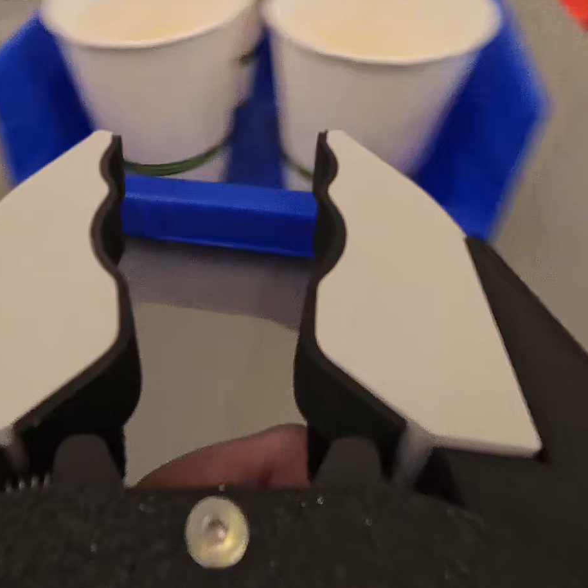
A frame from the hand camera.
farthest of the point at 515,160 and the point at 157,374 - The point at 157,374
real distance the point at 211,371 to the point at 380,164 - 14.2cm
camera range to the point at 560,29 - 41.1cm
farther object (the point at 462,216 | the point at 380,164) - The point at 462,216
depth at the point at 252,263 - 26.1cm
